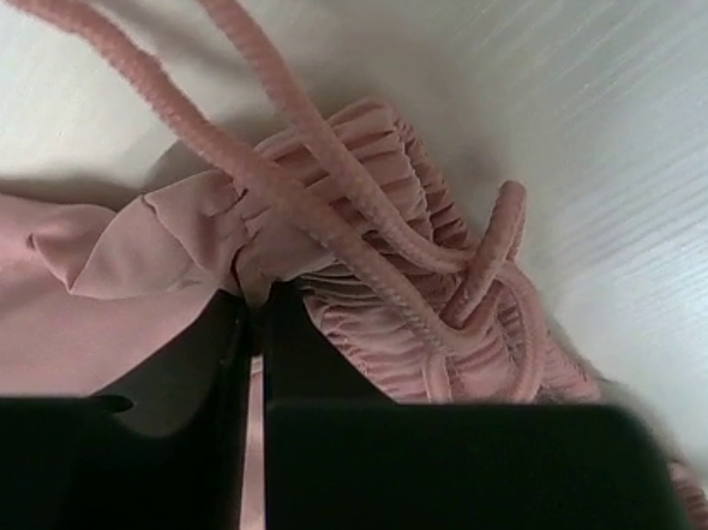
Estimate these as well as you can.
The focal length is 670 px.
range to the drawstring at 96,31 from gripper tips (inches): 2.6
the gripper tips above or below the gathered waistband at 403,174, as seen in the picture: below
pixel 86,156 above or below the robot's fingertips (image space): above
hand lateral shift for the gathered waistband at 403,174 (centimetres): right 2.7
